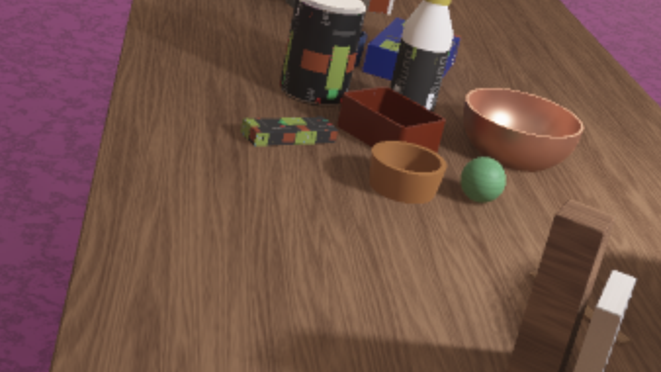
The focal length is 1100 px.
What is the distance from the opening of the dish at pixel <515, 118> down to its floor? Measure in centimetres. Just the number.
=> 4.4
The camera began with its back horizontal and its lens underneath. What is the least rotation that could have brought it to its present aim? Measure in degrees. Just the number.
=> 65
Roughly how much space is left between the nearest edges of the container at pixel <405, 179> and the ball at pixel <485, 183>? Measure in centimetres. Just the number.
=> 1.7
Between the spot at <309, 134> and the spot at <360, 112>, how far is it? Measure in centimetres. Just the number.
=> 6.4
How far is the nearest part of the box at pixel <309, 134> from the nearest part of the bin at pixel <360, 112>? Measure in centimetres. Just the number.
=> 2.4
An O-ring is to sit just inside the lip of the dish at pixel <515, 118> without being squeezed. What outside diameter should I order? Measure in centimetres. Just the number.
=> 12.1
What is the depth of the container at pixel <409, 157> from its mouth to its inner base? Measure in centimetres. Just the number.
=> 2.8
